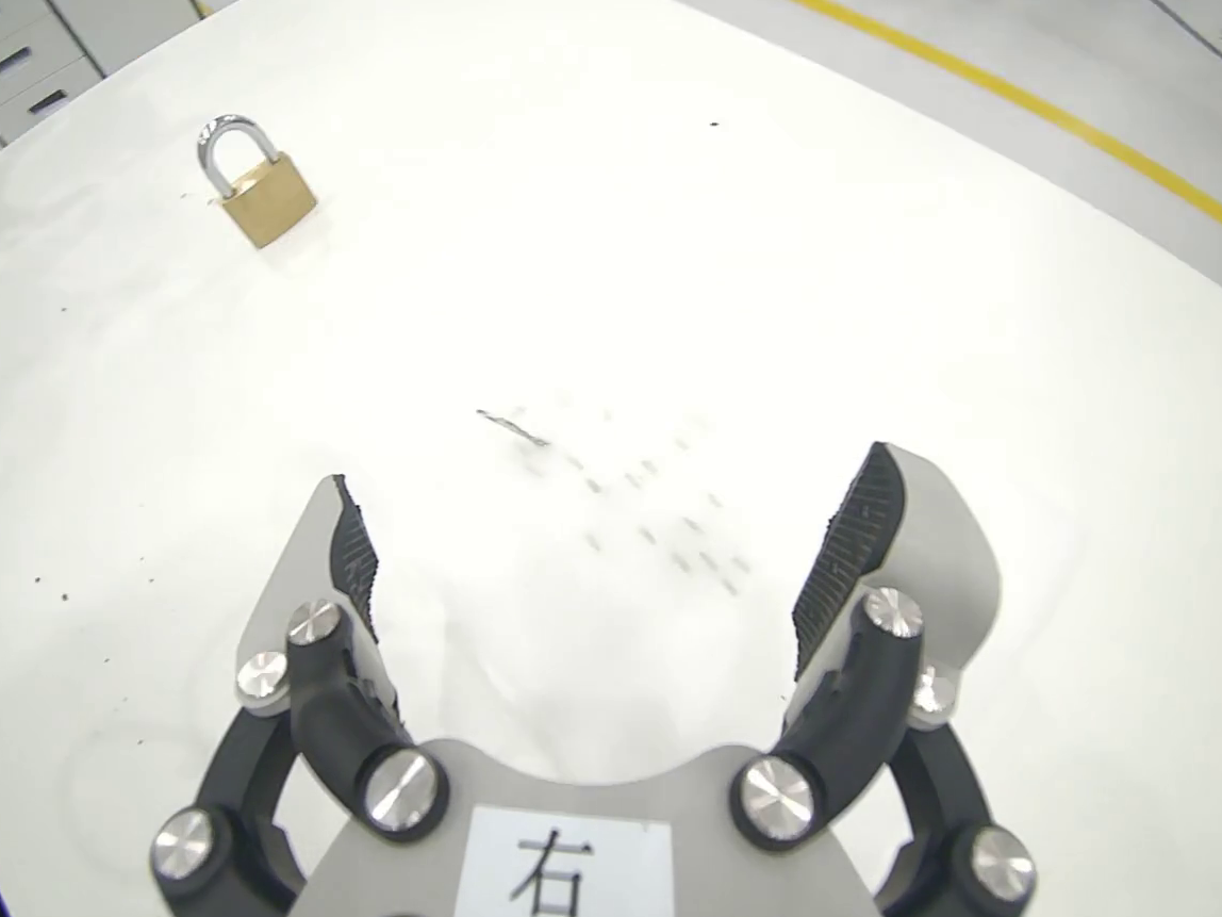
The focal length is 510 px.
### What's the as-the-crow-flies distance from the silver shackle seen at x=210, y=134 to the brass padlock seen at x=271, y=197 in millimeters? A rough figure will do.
40 mm

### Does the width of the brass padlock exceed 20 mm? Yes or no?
yes

